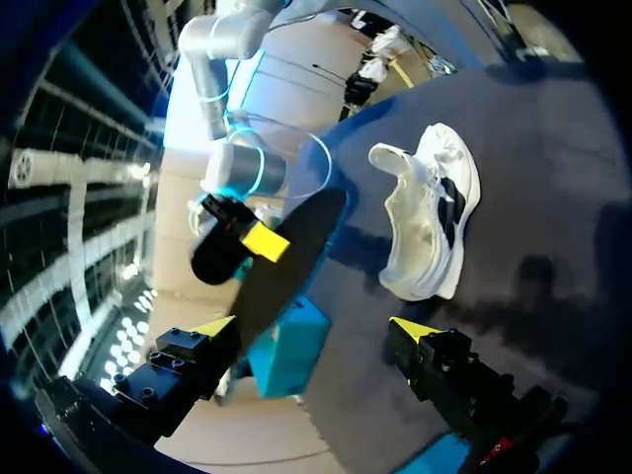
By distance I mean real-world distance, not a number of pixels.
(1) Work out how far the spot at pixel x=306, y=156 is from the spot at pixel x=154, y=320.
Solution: I get 2.600m.
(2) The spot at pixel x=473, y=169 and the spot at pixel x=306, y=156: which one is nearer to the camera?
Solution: The spot at pixel x=473, y=169 is closest.
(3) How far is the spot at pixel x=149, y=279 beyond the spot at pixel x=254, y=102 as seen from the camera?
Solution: Depth difference is 3.197m.
